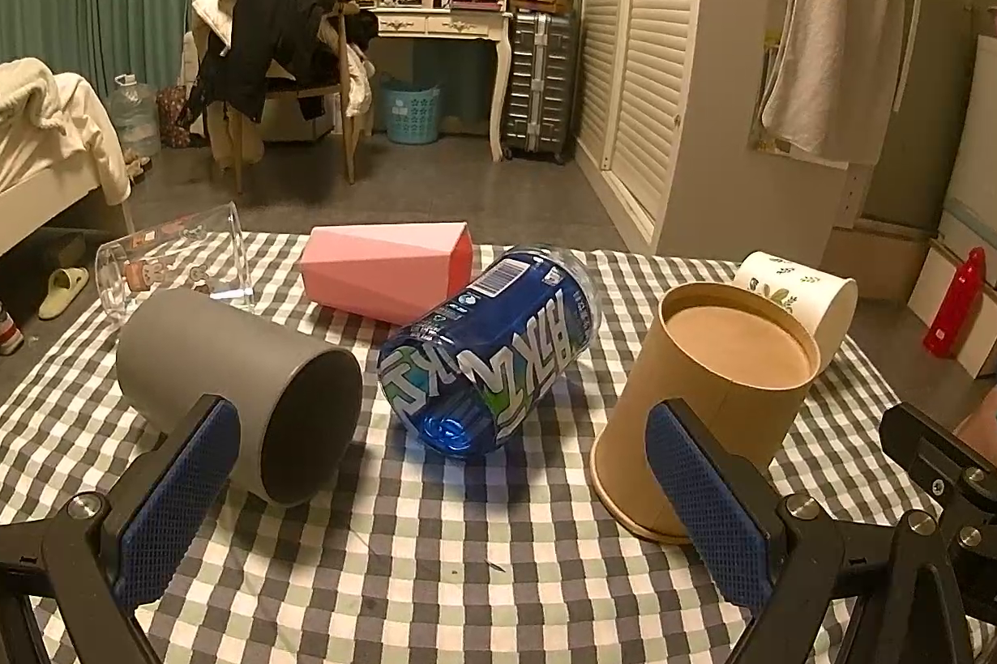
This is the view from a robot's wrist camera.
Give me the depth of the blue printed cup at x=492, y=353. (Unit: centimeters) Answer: 19.6 centimeters
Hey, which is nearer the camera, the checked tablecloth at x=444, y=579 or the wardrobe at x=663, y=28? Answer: the checked tablecloth
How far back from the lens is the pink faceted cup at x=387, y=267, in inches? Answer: 11.3 inches
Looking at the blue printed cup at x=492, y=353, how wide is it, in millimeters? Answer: 60 millimeters
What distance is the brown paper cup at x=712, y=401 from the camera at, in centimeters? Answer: 15.2 centimeters
